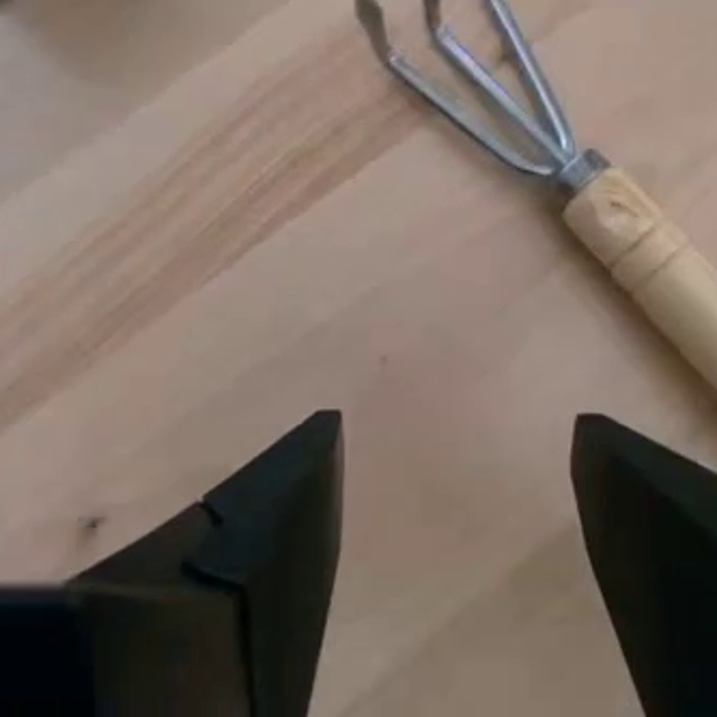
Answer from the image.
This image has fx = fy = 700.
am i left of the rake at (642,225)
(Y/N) Y
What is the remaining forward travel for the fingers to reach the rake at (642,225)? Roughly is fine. about 0.05 m
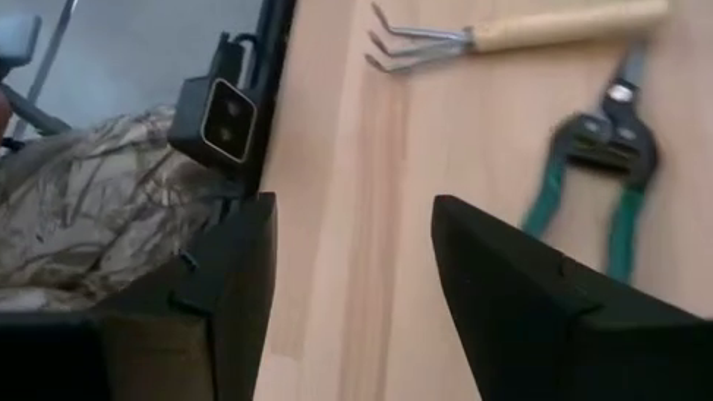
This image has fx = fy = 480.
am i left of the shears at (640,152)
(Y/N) Y
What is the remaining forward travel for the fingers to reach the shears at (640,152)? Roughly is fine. about 0.11 m
